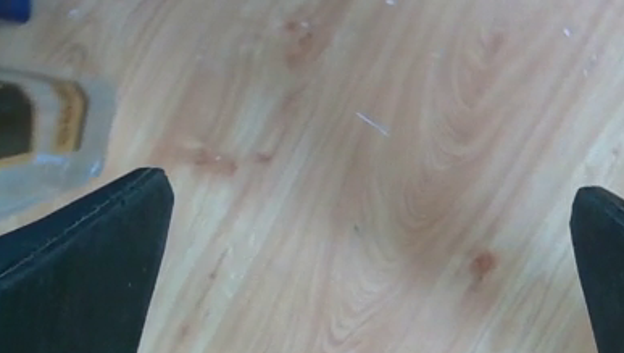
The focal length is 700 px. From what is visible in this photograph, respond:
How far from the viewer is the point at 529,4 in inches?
15.08

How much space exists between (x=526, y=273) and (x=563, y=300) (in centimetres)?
2.7

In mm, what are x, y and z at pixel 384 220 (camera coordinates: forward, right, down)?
(411, 43, 25)

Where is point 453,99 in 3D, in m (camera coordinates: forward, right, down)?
(0.396, 0.083, -0.045)

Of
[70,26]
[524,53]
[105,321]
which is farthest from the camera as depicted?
[70,26]

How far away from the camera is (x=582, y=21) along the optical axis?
0.381 meters

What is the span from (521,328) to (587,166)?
4.05 inches

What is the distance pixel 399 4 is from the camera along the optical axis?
391 mm

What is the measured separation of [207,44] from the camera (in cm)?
40.6

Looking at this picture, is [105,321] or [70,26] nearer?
[105,321]

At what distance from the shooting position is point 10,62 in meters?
0.420

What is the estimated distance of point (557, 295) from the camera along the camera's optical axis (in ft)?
1.334

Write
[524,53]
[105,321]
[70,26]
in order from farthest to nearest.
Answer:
[70,26] > [524,53] > [105,321]

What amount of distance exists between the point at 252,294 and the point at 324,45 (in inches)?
6.01

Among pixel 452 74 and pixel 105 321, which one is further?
pixel 452 74

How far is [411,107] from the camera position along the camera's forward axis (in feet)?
1.309

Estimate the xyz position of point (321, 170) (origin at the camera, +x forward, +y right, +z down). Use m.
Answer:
(0.410, 0.007, -0.004)

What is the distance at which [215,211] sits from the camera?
420mm

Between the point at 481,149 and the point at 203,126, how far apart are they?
0.532ft

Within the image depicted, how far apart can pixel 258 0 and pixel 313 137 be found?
85 mm

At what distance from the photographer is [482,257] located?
408 millimetres

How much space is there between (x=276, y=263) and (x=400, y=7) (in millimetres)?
167

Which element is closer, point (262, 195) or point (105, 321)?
point (105, 321)
